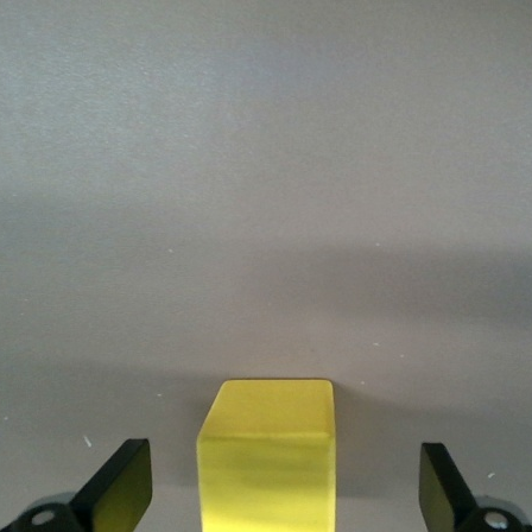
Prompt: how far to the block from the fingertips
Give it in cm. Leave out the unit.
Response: 1

